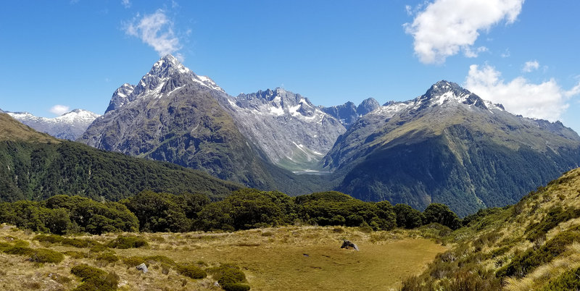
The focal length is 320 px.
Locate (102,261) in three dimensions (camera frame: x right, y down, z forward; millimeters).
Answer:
(-16723, 10383, 28844)

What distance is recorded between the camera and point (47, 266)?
2538cm

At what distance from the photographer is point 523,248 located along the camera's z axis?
1035 inches

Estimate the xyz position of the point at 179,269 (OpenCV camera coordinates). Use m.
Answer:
(-10.32, 11.61, 30.17)

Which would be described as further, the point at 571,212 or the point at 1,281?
the point at 571,212

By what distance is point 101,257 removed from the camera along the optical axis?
2992 cm

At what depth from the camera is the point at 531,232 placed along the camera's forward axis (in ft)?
103

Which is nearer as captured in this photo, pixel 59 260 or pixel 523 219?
pixel 59 260

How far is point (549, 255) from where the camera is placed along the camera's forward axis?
755 inches

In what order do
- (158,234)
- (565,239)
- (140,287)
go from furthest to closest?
(158,234) > (140,287) > (565,239)

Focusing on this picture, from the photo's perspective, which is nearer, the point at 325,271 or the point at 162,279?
the point at 162,279

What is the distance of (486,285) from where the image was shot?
61.9ft

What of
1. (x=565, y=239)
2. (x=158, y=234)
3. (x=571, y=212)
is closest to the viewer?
(x=565, y=239)

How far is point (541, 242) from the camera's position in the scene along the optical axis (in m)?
24.7

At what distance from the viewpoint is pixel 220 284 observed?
2900cm

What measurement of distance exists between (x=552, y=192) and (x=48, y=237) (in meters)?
68.9

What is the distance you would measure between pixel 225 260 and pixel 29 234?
25.8 meters

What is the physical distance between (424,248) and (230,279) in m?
33.1

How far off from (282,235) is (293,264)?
55.8 feet

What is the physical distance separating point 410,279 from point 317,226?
4159cm

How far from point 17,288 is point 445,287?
1089 inches

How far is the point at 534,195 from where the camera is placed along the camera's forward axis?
180 ft

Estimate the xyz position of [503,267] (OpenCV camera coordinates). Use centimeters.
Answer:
(1397, 800, 2116)
